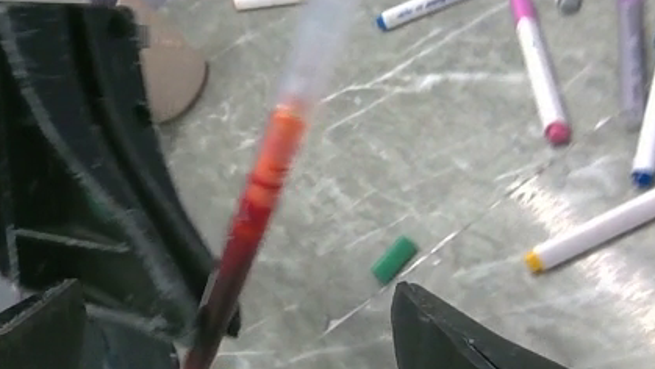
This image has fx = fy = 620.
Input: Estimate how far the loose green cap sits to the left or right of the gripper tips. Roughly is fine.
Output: Right: 0.09 m.
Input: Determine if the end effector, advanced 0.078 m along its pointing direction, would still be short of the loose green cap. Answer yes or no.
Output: Yes.
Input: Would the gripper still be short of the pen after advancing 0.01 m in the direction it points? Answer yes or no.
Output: Yes.
